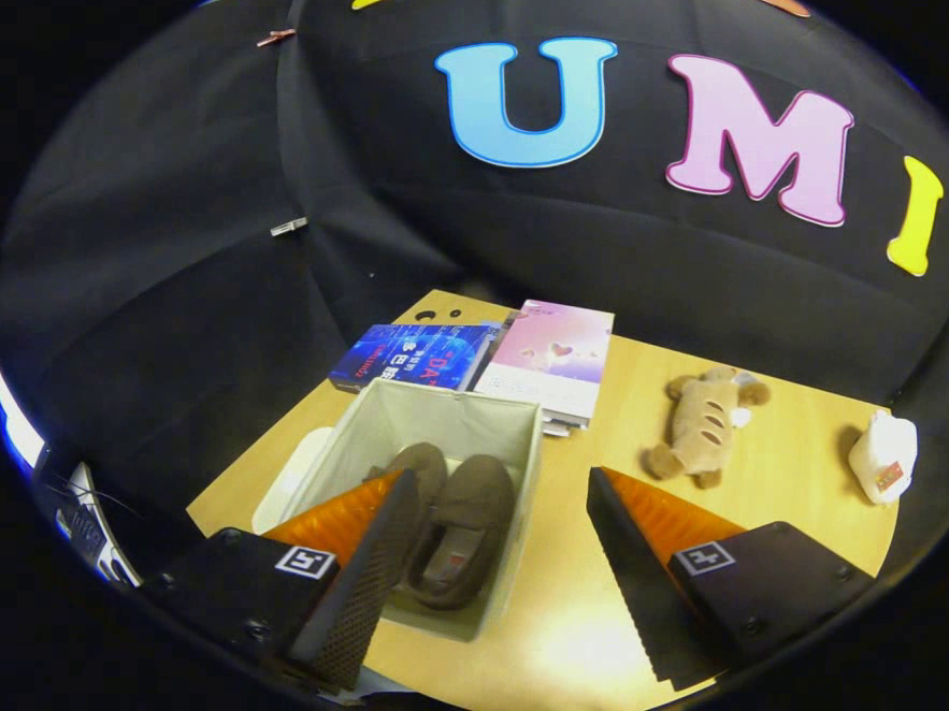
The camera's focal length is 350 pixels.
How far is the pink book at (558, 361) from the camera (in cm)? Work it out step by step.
True size ≈ 16.0 cm
Edge pixels: (499, 346), (603, 373)
Size in pixels = √((603 - 499)² + (373 - 346)²) = 107 px
Distance from the camera = focal length · true size / size in pixels = 350 · 16.0 / 107 = 52.3 cm
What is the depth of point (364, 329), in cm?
110.6
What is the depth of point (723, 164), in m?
0.44
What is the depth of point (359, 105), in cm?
61.0
